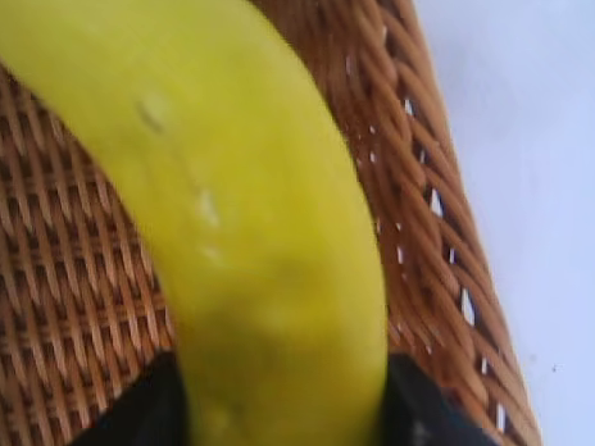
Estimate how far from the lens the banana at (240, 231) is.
Roughly 9.3 centimetres
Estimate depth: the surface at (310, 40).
Roughly 14.2 centimetres
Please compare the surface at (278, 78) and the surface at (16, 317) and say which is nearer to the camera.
The surface at (278, 78)
